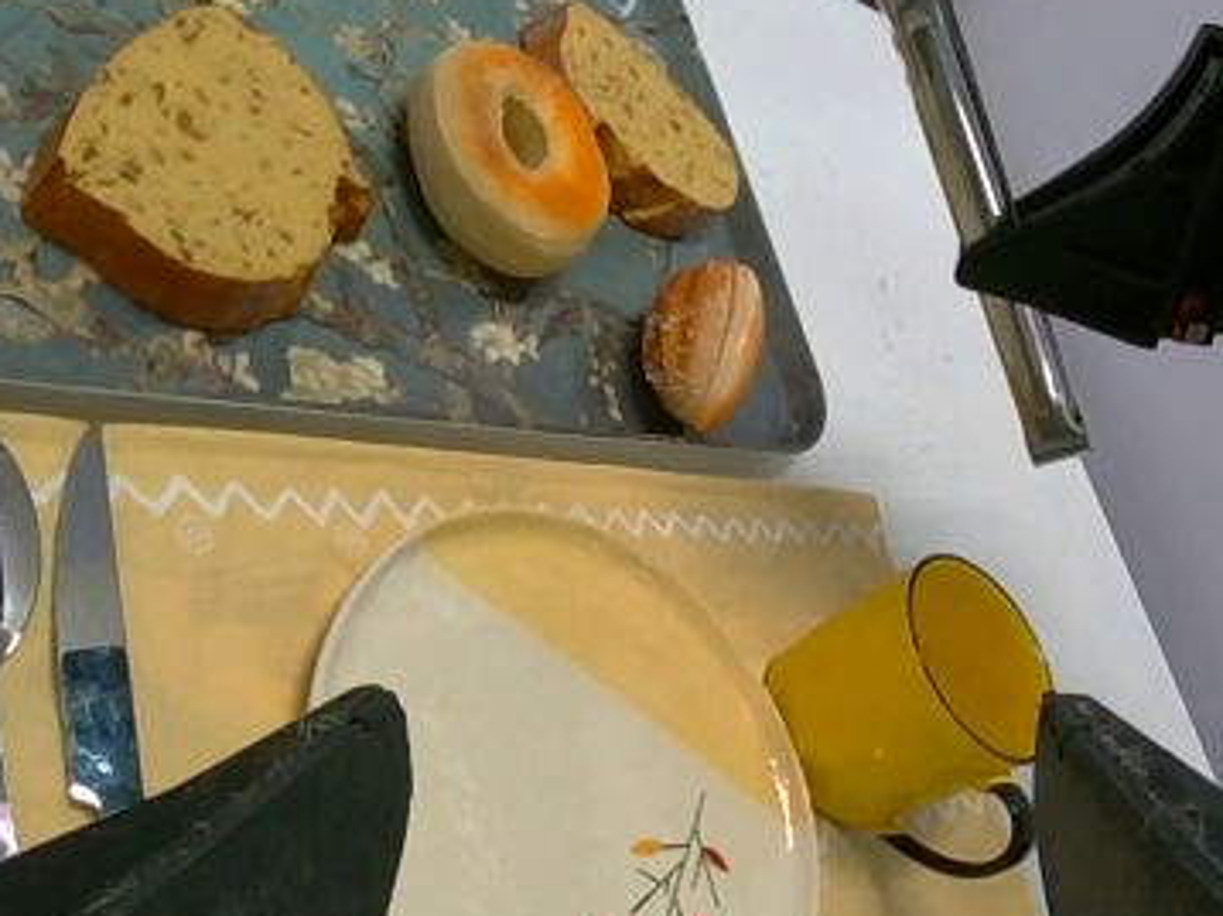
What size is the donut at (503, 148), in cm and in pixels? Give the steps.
Real size ≈ 9.5 cm
Edge pixels: (464, 41), (549, 272)
Apparent size = √((549 - 464)² + (272 - 41)²) = 246 px
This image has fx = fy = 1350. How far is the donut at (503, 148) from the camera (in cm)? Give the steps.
Distance from the camera = focal length × real size / apparent size = 1350 × 9.5 / 246 = 52.1 cm
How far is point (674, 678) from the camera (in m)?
0.504
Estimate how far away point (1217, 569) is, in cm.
88.9
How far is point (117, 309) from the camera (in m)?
0.401
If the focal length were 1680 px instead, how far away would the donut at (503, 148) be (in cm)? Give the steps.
Distance from the camera = focal length × real size / apparent size = 1680 × 9.5 / 246 = 64.9 cm
